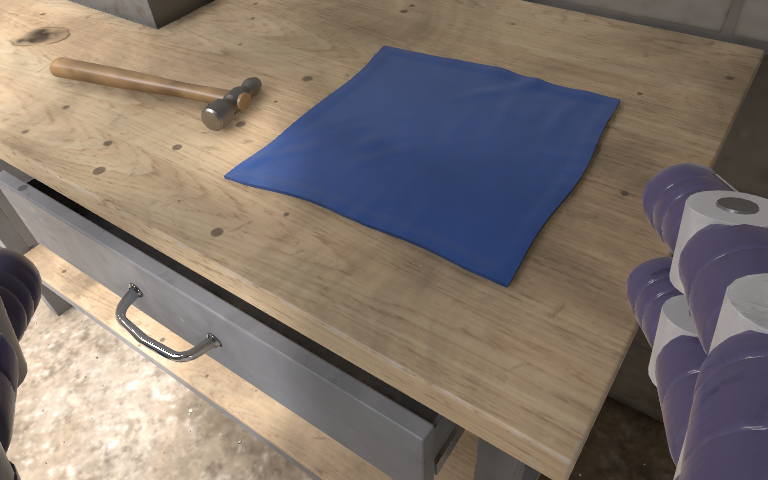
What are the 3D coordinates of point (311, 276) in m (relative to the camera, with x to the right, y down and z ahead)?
(-0.065, 0.033, 0.512)

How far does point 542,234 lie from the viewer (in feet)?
1.742

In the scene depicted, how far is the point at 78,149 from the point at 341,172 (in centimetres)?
32.3

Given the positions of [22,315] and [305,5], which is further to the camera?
[305,5]

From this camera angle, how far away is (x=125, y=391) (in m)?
1.476

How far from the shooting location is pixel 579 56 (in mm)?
755

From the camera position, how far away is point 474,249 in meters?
0.518

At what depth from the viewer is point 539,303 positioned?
0.475 meters

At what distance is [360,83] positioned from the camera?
0.732 meters

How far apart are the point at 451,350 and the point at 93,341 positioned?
1.447 m

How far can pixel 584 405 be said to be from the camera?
1.343ft

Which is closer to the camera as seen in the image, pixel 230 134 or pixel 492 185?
pixel 492 185

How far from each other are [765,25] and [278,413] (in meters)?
1.014

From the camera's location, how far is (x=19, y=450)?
1.379m

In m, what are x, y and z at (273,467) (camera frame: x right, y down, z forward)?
(-0.253, 0.521, 1.312)

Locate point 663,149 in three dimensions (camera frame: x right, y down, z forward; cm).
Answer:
(29.7, -9.6, 60.8)

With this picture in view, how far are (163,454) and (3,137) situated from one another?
90.6cm

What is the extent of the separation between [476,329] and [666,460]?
1.064m

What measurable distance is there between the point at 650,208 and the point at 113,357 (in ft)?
5.468

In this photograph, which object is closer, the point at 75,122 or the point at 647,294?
the point at 647,294

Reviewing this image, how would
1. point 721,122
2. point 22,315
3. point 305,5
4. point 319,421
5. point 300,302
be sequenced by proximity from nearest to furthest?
point 22,315, point 300,302, point 319,421, point 721,122, point 305,5

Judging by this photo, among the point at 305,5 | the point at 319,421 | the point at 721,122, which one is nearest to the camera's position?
the point at 319,421

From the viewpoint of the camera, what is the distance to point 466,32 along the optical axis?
0.822 metres
